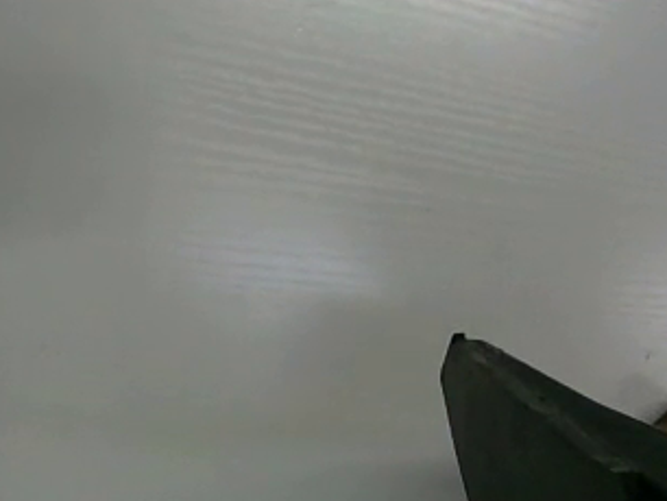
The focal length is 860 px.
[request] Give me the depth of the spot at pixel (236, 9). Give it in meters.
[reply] 0.268 meters
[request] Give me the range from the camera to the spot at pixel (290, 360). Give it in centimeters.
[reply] 33.1 centimeters
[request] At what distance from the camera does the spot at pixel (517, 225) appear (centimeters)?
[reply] 33.7 centimeters
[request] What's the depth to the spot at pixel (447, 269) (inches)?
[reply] 13.2 inches
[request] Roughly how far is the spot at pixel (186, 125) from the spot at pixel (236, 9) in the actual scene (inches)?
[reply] 1.6 inches
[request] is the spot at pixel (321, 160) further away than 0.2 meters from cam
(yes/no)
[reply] yes
